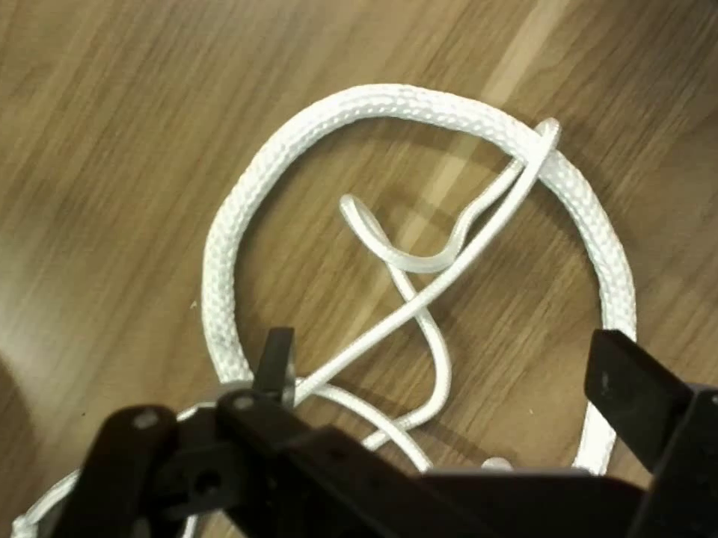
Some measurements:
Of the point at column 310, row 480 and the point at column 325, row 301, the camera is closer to the point at column 310, row 480.
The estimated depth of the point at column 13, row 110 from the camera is 24 cm.
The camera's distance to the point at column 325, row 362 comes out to 26 cm.
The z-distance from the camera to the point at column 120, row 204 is 25 cm.
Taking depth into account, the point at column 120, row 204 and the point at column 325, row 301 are 10 cm apart.
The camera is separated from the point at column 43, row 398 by 25 cm.
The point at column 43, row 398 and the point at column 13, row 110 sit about 13 cm from each other.
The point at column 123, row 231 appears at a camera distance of 25 cm.
